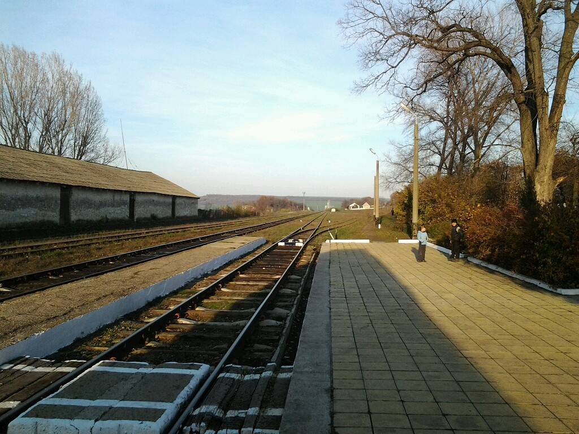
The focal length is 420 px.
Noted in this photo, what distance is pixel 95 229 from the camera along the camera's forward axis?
25.9 meters

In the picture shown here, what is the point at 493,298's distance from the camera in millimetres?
8734

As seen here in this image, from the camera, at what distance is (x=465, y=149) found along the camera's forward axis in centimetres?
2841

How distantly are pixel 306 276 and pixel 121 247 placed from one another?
29.3 feet

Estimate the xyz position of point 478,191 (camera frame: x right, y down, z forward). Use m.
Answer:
(10.95, -1.46, 24.67)

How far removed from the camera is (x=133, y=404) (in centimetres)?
390

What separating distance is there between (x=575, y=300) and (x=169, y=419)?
8149 mm

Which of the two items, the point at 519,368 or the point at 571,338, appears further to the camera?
the point at 571,338

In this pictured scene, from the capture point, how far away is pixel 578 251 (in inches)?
342

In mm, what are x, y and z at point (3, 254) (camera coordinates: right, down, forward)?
(-9172, 1204, 13602)

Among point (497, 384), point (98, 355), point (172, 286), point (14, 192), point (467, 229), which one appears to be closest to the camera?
point (497, 384)

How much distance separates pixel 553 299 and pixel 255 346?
6.27 meters

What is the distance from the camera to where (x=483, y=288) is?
9.79 m

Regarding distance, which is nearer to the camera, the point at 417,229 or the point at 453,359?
the point at 453,359

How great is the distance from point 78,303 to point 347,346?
198 inches

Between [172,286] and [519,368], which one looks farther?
[172,286]

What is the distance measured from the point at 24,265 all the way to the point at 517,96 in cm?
1523

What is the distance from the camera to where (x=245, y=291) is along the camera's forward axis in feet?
32.8

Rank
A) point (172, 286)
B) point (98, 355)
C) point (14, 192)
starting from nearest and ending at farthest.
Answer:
point (98, 355) < point (172, 286) < point (14, 192)

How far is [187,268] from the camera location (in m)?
11.6

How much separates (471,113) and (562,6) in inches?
151

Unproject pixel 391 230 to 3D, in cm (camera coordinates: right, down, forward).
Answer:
(790, 103, 3288)

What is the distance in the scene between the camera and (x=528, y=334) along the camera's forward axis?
20.6 ft
